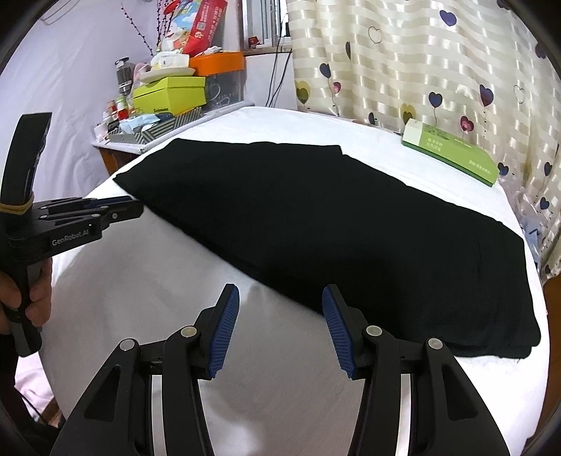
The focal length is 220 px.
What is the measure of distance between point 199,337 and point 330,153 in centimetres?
28.2

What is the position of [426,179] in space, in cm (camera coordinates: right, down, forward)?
(23.8, -9.0, 28.0)

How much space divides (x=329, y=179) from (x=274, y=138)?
181mm

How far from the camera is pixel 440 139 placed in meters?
0.319

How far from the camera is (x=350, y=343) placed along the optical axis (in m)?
0.070

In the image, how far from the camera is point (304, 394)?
106 mm

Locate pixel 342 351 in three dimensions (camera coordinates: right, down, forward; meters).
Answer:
(0.026, 0.048, 0.077)

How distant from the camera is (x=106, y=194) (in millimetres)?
273

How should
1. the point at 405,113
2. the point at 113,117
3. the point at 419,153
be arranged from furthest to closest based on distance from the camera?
1. the point at 113,117
2. the point at 405,113
3. the point at 419,153

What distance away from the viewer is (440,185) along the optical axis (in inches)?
10.64

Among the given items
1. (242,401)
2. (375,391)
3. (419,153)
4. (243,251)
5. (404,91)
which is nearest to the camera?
(375,391)

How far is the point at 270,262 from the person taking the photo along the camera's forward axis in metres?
0.169

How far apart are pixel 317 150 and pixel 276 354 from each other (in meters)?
0.267

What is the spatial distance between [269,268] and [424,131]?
42.4cm

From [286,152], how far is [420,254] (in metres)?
0.228

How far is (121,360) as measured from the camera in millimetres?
52

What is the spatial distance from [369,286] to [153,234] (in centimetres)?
21.3

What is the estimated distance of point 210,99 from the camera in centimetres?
61.6

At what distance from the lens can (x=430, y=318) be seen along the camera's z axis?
12.0 centimetres

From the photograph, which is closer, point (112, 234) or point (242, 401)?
point (242, 401)

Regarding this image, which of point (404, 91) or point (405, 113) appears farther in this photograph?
point (405, 113)

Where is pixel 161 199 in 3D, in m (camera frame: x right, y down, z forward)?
(-0.146, -0.044, 0.237)

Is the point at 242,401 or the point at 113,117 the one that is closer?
the point at 242,401
